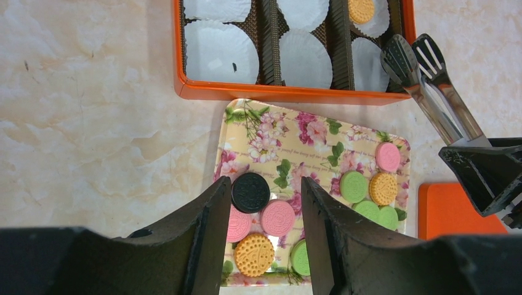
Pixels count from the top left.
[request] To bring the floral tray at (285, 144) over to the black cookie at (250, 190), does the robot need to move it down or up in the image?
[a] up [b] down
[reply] [b]
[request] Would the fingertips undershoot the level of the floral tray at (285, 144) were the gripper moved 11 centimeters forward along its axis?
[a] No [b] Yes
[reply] [b]
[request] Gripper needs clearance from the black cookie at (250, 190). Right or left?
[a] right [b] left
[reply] [a]
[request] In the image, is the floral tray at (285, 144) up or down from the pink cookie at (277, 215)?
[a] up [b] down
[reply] [a]
